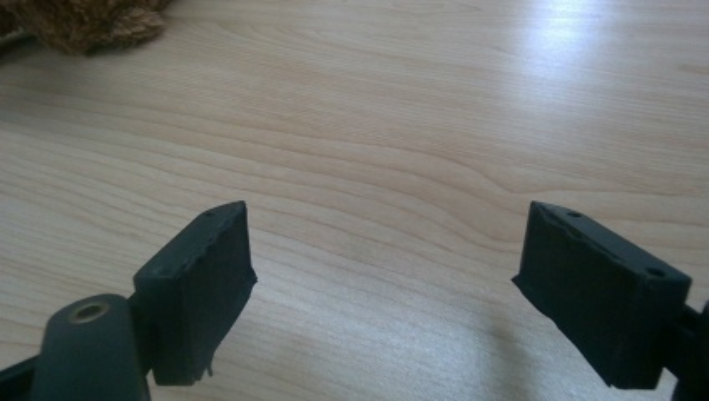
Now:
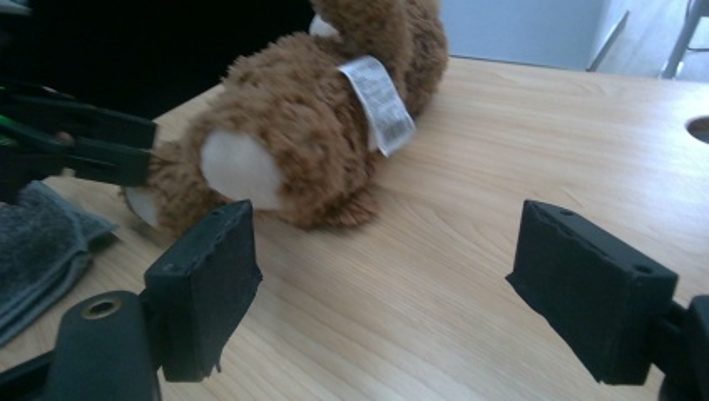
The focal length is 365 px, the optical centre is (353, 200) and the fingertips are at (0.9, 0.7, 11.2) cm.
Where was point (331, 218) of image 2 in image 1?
[106, 34]
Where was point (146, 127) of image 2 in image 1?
out of view
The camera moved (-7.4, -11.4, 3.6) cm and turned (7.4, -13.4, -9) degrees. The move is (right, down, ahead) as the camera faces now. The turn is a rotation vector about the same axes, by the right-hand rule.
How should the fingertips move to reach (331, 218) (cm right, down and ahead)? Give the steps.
Match in image 1: (106, 34)
Lens distortion: small
Without the rotation = (106, 34) rotated by (-7.4, 13.4, 9) degrees = (244, 78)
Parallax in y = 78 - 218 = -140 px
Pixels from centre = 78 - 200 = -122 px
Depth = (focal length * move down - pixels from centre * move ahead) / parallax = (365 * (-11.4) - (-122) * 3.6) / (-140) = (-4161 - (-439.2)) / (-140) = -3721.8 / (-140) = 26.6 cm
Right of the camera = (x - centre x) * depth / focal length = (331 - 353) * 26.6 / 365 = -1.6 cm
Down from the camera = (y - centre y) * depth / focal length = (218 - 200) * 26.6 / 365 = 1.3 cm
From the fingertips = (right, down, depth) - fingertips = (-1.6, 1.3, 26.6) - (0.9, 0.7, 11.2) = (-2.5, 0.6, 15.4) cm
Between the fingers? no
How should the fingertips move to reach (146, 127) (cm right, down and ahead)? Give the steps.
Match in image 1: out of view, so can't triangulate
Depth: about 26.7 cm
Right of the camera: about -15.3 cm
Down from the camera: about -5.3 cm
From the fingertips = (right, down, depth) - fingertips = (-15.3, -5.3, 26.7) - (0.9, 0.7, 11.2) = (-16.2, -6.0, 15.5) cm
Between the fingers? no
